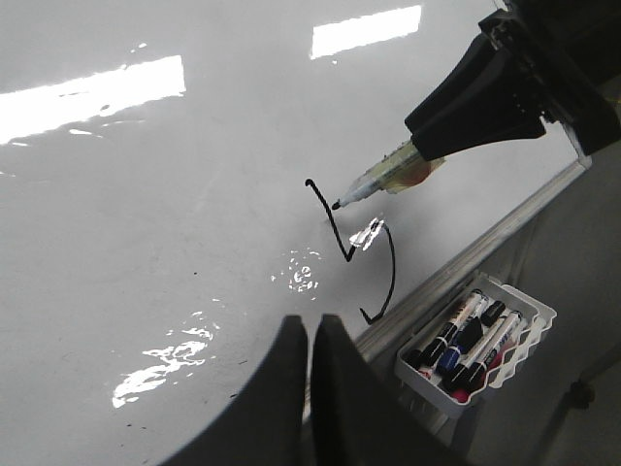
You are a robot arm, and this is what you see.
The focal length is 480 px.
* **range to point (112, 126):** 29 centimeters
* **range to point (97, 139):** 28 centimeters
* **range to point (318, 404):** 9 centimeters
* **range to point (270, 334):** 30 centimeters
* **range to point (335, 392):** 8 centimeters
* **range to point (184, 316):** 28 centimeters
